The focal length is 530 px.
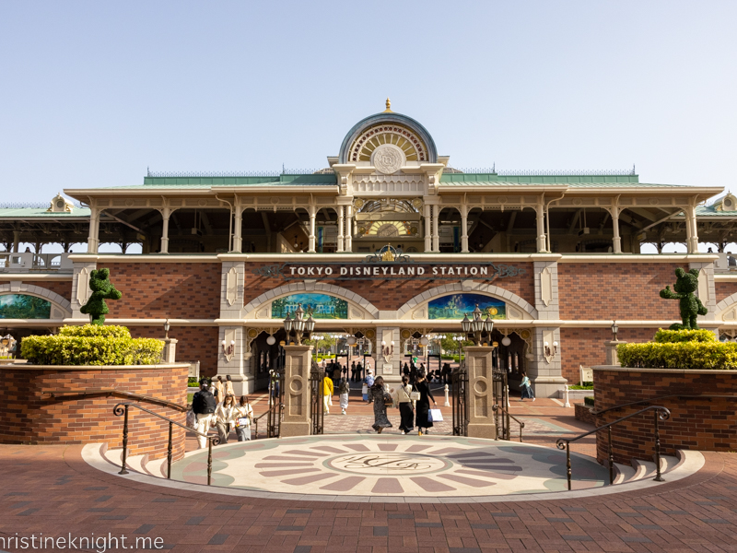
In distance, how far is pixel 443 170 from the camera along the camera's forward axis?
3134cm

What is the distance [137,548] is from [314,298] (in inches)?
869

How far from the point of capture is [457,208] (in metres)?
28.7

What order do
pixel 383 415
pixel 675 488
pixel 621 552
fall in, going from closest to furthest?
1. pixel 621 552
2. pixel 675 488
3. pixel 383 415

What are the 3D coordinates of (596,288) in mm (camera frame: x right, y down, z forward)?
(11542, 578, 26643)

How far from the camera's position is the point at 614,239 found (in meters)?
27.9

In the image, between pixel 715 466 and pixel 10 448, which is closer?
pixel 715 466

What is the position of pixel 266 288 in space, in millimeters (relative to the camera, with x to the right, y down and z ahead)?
(-5208, 631, 27012)

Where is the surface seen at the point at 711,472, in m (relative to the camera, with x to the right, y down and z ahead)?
(4.92, 2.81, 7.55)

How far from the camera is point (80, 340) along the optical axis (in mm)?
10107

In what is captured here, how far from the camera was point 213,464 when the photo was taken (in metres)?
10.1

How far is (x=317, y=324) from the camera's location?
86.8 feet

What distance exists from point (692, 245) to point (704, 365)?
69.7 feet

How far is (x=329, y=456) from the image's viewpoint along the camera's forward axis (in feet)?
35.6

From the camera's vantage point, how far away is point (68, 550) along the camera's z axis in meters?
4.81

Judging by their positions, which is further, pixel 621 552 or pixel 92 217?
pixel 92 217

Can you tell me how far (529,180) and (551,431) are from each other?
19.6 meters

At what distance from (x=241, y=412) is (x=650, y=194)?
24297mm

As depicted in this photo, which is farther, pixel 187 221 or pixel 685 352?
pixel 187 221

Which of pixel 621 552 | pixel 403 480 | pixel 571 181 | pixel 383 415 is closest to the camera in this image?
pixel 621 552

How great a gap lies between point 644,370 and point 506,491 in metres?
3.60

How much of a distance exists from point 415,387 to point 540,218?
1581cm

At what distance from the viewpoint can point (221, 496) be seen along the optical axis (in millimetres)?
6494
